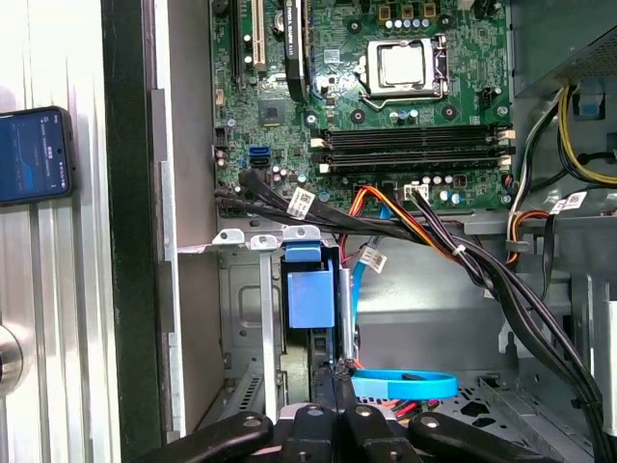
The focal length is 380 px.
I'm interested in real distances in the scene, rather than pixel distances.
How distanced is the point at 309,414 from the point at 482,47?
322 mm

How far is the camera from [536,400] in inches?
11.46

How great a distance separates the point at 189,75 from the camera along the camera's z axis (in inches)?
10.37

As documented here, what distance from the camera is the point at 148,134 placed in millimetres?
163

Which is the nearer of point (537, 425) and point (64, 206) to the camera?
point (537, 425)

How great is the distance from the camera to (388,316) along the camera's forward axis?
334 mm

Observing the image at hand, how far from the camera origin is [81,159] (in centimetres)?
33.9

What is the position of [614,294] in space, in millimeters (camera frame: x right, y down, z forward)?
(170, 33, 209)

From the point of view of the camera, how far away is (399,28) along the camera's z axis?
1.025 feet

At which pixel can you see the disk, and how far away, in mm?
[310,300], 178 mm

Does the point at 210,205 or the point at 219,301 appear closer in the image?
the point at 210,205

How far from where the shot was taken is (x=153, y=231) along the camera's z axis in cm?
16.4

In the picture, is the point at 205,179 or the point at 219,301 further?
the point at 219,301

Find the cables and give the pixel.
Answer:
(453, 253)

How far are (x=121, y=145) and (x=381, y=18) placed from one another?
25.0cm

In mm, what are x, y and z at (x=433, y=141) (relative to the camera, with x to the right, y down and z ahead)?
(101, -76, 307)

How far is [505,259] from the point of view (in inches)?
12.57

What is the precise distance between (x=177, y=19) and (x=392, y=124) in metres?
0.176

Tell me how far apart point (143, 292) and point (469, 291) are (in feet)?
0.893
